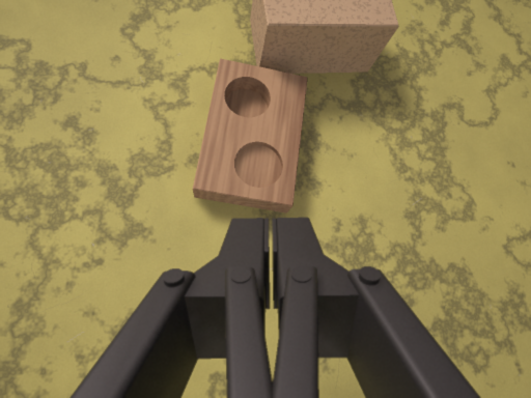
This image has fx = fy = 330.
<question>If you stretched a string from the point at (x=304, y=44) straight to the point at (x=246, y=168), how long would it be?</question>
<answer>8 centimeters</answer>
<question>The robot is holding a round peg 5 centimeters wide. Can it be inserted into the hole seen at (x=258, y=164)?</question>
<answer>no</answer>
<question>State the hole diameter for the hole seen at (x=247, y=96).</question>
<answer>3 centimeters</answer>
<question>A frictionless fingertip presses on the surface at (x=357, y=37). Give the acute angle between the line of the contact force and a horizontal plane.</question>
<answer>0 deg</answer>
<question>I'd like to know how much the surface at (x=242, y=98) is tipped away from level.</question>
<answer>0 deg</answer>
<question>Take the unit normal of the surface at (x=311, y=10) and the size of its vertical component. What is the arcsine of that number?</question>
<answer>90 deg</answer>
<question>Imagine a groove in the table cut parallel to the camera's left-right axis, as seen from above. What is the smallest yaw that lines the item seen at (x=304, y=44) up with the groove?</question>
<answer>8 deg</answer>
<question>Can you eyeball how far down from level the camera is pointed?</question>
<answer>72 deg</answer>
